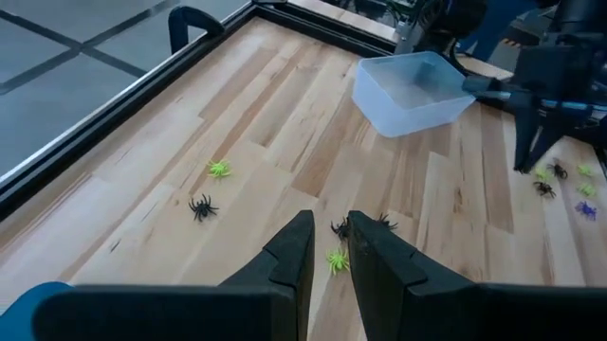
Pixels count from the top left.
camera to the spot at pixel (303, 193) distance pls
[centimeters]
The camera is 39.2 cm from the spot at pixel (303, 193).
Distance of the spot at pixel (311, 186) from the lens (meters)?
Maybe 0.402 m.
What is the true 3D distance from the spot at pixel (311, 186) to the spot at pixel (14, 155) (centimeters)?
157.5 cm
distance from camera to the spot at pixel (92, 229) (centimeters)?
It's about 31.3 cm away.
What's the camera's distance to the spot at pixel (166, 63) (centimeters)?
47.0 cm.
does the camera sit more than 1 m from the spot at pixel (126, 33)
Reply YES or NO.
YES.
